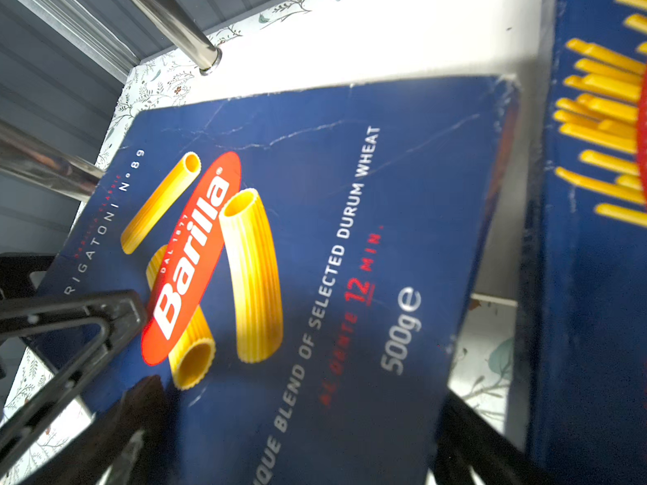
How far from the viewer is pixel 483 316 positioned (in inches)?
7.28

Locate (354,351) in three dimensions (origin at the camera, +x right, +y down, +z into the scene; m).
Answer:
(0.007, 0.026, 0.071)

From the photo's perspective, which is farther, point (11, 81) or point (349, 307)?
point (11, 81)

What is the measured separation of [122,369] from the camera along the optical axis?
101 millimetres

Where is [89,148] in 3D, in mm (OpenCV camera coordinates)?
(-471, -178, 497)

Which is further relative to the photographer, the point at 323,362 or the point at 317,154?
the point at 317,154

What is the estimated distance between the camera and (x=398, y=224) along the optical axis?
7.7 cm

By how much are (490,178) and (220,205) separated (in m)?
0.090

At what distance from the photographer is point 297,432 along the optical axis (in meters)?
0.070

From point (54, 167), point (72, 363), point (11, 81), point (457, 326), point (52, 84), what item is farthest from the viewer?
point (52, 84)

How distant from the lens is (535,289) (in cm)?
10.0

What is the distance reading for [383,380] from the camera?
2.64 inches

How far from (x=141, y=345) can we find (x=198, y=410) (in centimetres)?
4.1

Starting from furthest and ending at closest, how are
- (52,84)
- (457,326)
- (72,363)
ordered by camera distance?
1. (52,84)
2. (72,363)
3. (457,326)

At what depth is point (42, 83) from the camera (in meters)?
0.423

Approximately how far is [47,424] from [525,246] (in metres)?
0.179

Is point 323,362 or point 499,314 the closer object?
point 323,362

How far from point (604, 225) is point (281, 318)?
0.102 metres

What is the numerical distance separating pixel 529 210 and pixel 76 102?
703mm

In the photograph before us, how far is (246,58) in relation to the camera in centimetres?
24.9

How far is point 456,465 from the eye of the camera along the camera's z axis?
3.34 inches

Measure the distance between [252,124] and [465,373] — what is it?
0.180 meters

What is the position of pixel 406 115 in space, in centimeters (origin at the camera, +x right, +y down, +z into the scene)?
(2.4, -3.6, 8.6)
